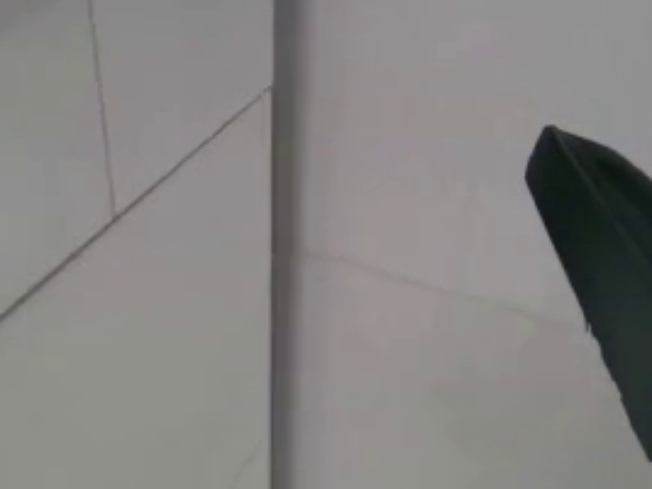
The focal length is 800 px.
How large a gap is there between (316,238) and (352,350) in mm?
141

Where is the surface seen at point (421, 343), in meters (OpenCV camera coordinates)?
(0.093, 0.101, 0.870)

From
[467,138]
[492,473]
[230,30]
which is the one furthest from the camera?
[492,473]

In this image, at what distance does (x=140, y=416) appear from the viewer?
0.601 m

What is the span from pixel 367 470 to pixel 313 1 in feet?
1.838

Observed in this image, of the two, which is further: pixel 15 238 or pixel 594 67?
pixel 594 67

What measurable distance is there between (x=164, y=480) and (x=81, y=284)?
0.820 ft

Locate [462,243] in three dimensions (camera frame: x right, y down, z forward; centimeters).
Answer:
(12.3, -0.2, 79.0)

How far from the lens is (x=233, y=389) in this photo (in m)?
0.751

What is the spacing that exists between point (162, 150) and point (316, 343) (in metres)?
0.450

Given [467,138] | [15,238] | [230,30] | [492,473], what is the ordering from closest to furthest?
[15,238] → [230,30] → [467,138] → [492,473]

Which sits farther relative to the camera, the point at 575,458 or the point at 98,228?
the point at 575,458

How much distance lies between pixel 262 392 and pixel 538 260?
0.289m

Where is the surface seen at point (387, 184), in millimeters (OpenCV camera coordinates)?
(55, -57, 790)

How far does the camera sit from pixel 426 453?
3.103 ft

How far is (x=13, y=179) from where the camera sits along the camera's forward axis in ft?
1.323

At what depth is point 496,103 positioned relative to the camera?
2.323 feet

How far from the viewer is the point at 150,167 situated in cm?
52.1

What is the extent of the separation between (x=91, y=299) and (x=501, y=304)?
43.5cm

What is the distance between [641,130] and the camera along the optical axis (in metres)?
0.674

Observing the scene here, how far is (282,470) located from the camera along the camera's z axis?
3.513ft

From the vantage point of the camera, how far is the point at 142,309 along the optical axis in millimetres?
563
